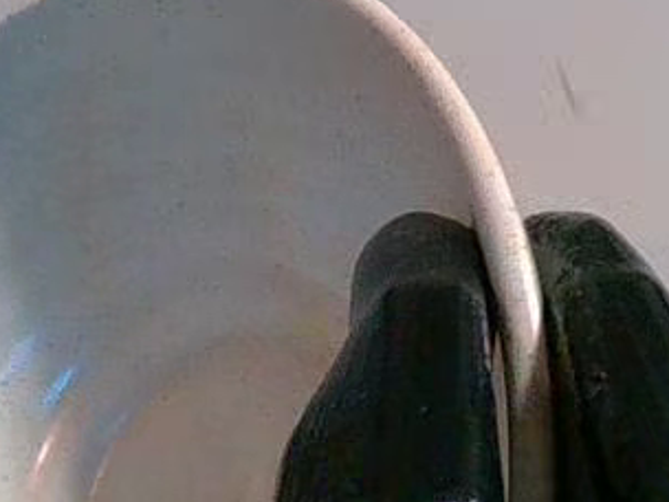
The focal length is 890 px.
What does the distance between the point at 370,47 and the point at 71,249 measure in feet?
0.273

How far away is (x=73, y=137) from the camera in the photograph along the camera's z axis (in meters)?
0.160

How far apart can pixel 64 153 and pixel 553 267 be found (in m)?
0.109

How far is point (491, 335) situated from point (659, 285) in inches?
0.59

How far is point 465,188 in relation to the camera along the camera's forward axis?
0.276 feet

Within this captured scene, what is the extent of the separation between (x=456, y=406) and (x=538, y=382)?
0.41 inches

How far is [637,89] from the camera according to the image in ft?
0.846

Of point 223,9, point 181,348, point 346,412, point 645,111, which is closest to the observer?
point 346,412

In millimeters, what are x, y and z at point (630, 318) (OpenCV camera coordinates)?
(24, 5, 69)

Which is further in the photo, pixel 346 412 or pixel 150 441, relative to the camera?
pixel 150 441

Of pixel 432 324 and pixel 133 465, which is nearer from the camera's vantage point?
pixel 432 324

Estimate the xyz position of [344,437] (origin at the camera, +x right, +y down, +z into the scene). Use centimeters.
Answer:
(0.1, 1.3, 6.6)

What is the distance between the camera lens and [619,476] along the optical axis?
60 mm

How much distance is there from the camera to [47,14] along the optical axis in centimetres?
14.8

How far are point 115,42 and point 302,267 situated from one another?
0.157ft

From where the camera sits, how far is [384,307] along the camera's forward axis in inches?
2.94

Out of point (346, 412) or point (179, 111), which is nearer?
point (346, 412)

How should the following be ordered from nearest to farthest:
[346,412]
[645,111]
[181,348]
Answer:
1. [346,412]
2. [181,348]
3. [645,111]

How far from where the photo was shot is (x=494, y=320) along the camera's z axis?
0.253 feet

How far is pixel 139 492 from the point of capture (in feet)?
0.522

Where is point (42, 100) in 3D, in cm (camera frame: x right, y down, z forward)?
(-5.0, -2.6, 15.8)

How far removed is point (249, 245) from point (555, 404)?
9.2 centimetres

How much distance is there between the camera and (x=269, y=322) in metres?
0.156
